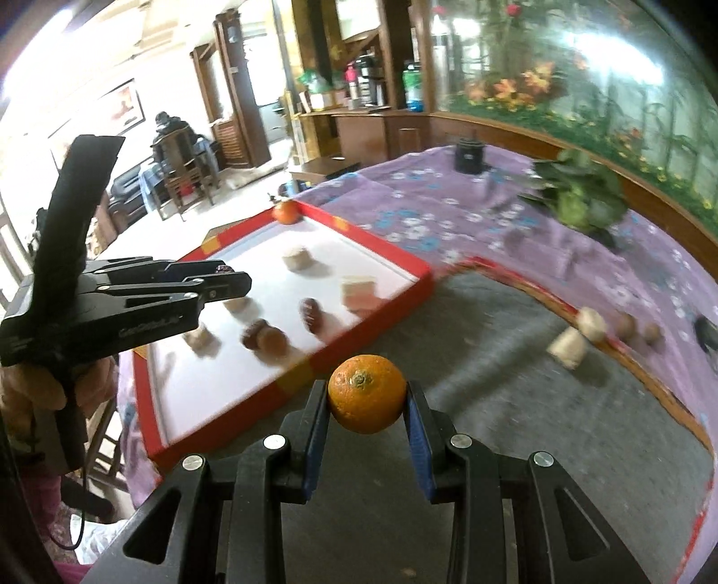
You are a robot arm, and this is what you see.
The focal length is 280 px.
<question>If the hand sits mid-frame, which side of it, left or right, has less room to spare because of the dark jar?</question>
<answer>right</answer>
<question>First claim: the dark jar is closer to the camera than the orange seen at (366,393). Second claim: the orange seen at (366,393) is closer to the camera than the dark jar. Which should be accepted, the first claim or the second claim?</question>
<answer>the second claim</answer>
<question>If the image were displayed upside down on a monitor, which of the dark jar or the orange seen at (366,393) would a viewer see further down the screen?</question>
<answer>the dark jar</answer>
<question>Which way should the dark jar slide to reach the farther side edge of the photo, left or right?</question>
<answer>left</answer>
<question>To stretch a string straight from the camera to one object, which needs the longer string, the orange seen at (366,393) or the dark jar?</question>
<answer>the dark jar</answer>
